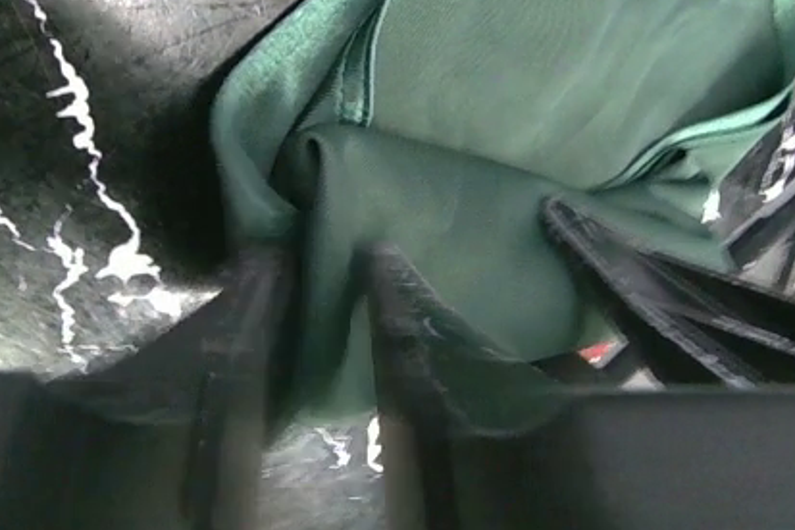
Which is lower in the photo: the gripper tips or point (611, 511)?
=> point (611, 511)
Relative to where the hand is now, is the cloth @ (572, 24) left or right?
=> right
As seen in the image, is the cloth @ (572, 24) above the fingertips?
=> yes
